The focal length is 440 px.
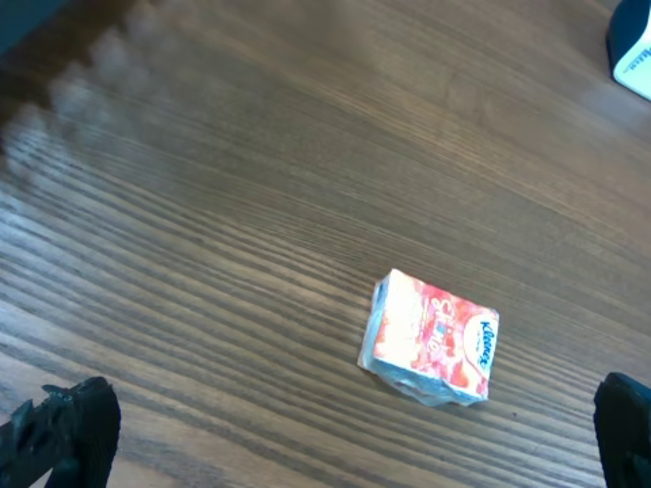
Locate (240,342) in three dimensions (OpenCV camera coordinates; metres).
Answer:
(-0.043, 0.051, 0.234)

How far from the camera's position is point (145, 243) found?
9.50 inches

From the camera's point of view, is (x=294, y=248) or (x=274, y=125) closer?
(x=294, y=248)

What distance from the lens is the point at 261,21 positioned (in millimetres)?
335

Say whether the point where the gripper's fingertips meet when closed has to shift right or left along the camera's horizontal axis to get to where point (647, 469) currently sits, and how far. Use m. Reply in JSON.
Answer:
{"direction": "right", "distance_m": 0.045}

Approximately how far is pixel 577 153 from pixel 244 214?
318mm

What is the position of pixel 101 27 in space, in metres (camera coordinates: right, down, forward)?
(-0.140, -0.136, 0.289)

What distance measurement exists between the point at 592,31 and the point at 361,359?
1.687ft

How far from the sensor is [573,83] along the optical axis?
0.441 m

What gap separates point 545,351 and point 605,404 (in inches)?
9.20

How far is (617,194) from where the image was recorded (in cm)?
38.8

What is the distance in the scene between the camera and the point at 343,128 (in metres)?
0.316

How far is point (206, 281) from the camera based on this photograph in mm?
242

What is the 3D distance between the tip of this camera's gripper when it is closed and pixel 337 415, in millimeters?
149

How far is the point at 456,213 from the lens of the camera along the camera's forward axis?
0.316 m

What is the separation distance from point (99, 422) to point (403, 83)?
33.5cm

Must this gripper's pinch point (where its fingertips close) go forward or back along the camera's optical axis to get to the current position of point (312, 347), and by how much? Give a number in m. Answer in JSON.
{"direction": "forward", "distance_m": 0.149}

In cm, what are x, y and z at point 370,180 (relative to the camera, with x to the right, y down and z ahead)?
(3.2, -4.4, 30.3)

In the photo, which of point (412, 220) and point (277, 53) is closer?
point (412, 220)

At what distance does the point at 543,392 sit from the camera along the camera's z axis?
0.275 m

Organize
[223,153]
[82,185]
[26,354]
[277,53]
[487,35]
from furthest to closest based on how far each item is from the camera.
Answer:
1. [487,35]
2. [277,53]
3. [223,153]
4. [82,185]
5. [26,354]

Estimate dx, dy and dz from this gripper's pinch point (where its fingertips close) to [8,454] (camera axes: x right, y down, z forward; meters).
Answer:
(-0.054, -0.003, -0.026)

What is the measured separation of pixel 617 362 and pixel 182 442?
11.73 inches

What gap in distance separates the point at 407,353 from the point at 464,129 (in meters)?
0.212

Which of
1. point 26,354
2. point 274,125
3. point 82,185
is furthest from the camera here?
point 274,125

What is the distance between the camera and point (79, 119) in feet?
0.849
